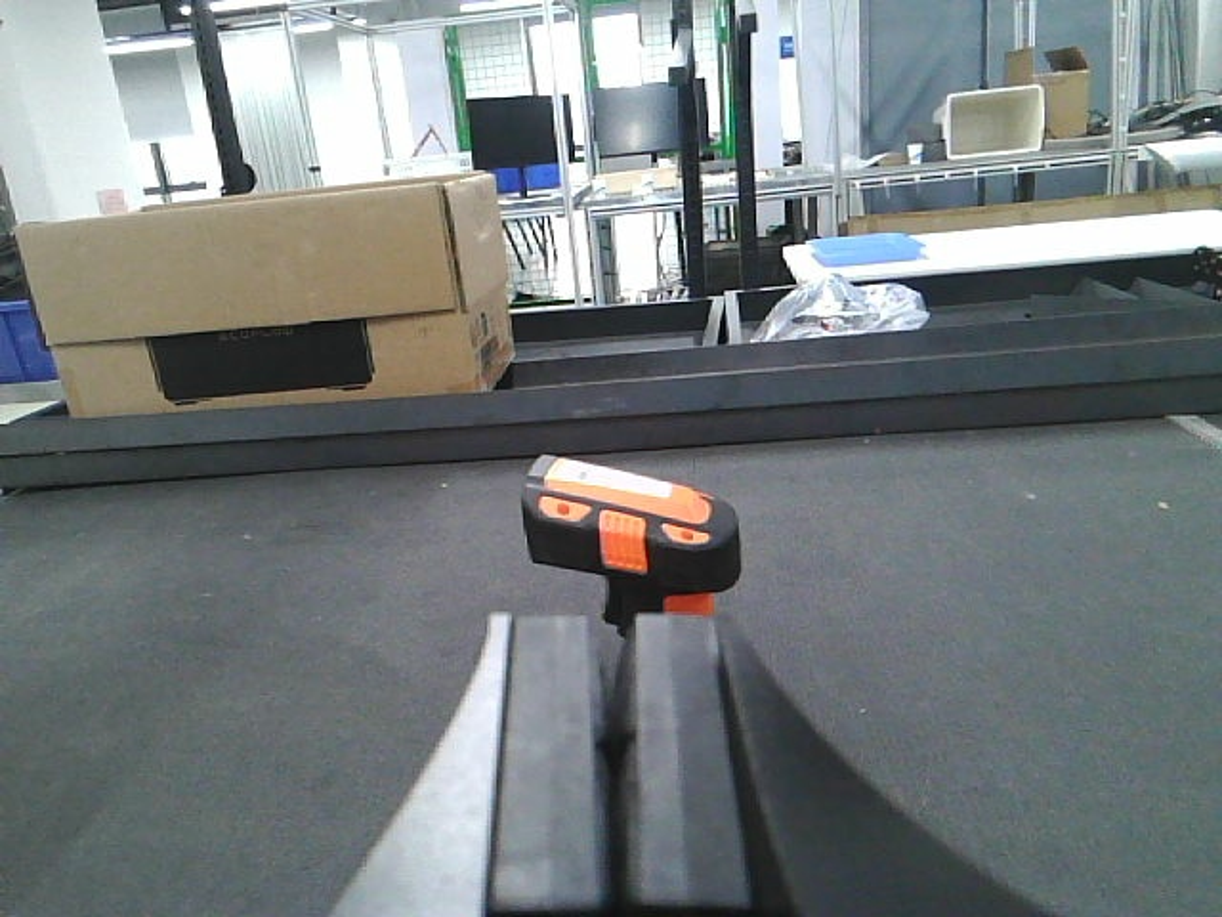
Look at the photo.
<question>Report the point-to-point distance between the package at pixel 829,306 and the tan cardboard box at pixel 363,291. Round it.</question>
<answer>about 0.9 m</answer>
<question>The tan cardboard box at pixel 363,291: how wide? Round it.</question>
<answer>about 0.2 m</answer>
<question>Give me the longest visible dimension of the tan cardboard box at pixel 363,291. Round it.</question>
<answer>about 0.5 m</answer>
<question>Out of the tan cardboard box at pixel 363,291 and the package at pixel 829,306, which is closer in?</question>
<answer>the tan cardboard box</answer>
